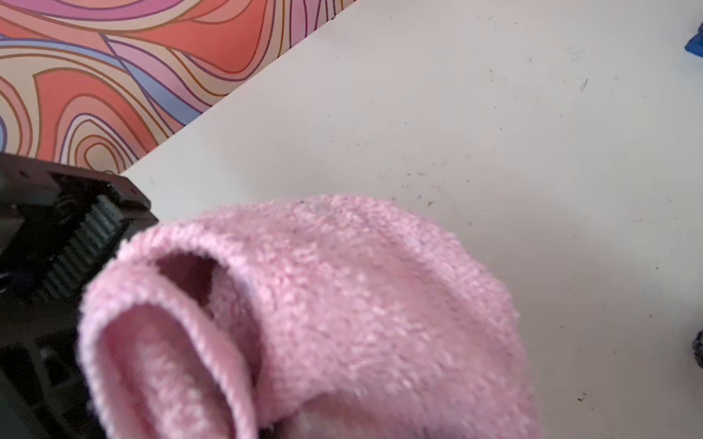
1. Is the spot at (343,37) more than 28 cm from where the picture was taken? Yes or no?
yes
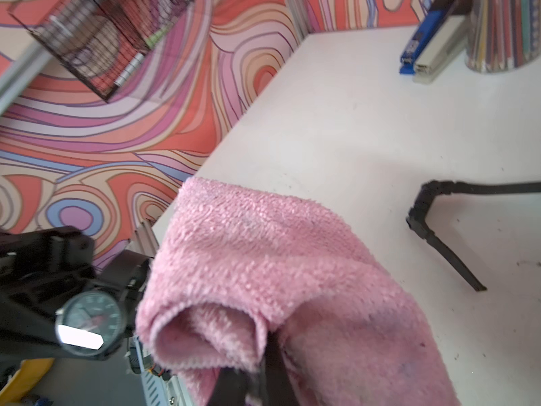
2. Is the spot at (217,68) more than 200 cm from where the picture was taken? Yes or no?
no
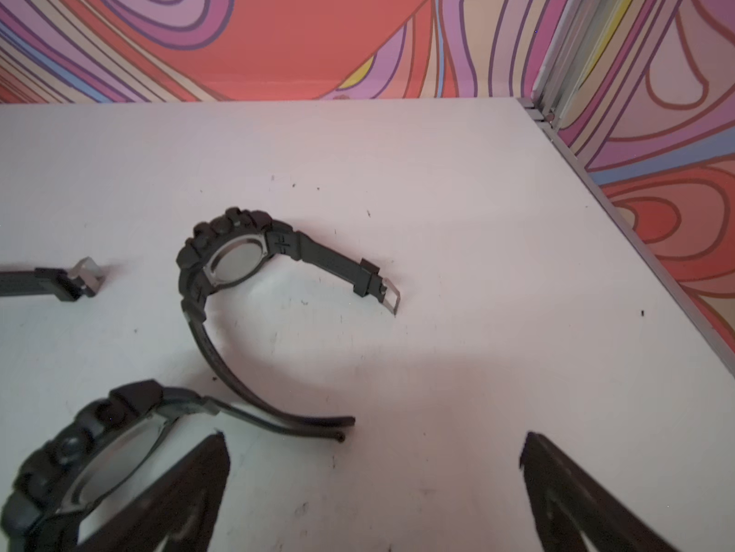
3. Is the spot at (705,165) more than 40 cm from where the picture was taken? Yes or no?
no
